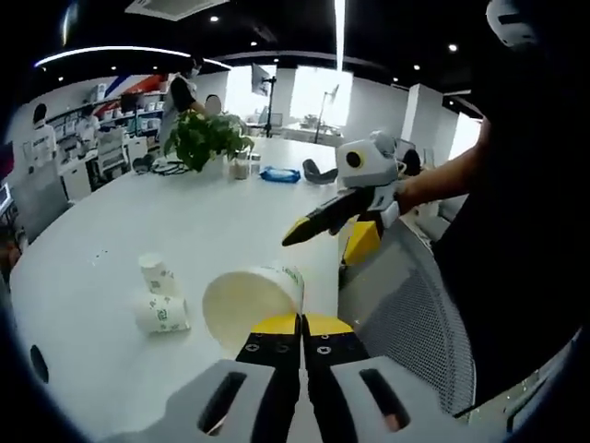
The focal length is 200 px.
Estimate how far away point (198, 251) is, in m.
0.418
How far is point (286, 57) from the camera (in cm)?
412.9
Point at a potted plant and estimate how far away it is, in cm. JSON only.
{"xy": [199, 138], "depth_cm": 62.7}
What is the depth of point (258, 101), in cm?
479.6
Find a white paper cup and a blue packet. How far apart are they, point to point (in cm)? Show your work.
White paper cup: pixel (159, 313), depth ≈ 21.1 cm
Blue packet: pixel (271, 174), depth ≈ 83.6 cm
Gap in the image plane ≈ 35.1 cm
Depth gap = 83.6 - 21.1 = 62.5 cm
Distance = sqrt(gap in the image plane^2 + depth gap^2) = sqrt(35.1^2 + 62.5^2) = 71.7 cm
